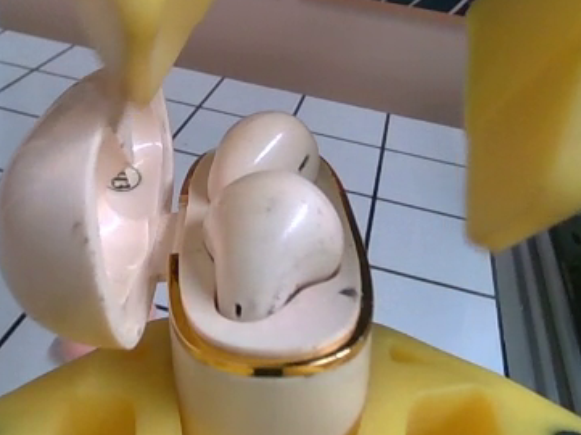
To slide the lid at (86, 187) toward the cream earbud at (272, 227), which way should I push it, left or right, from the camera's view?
right
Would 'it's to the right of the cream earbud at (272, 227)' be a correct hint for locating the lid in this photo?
no
